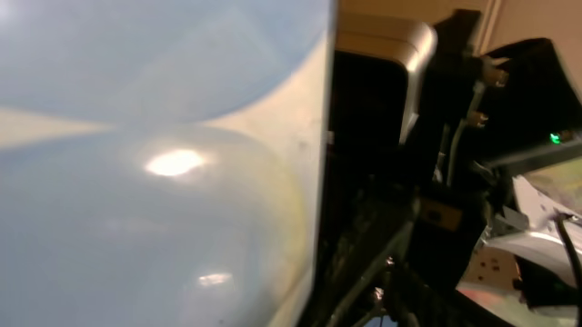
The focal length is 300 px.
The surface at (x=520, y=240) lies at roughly 252 millimetres from the camera.
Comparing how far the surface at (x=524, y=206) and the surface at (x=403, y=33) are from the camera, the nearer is the surface at (x=403, y=33).
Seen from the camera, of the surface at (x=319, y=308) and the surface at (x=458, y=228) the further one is the surface at (x=458, y=228).
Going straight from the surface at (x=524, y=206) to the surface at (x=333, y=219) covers 217 millimetres.
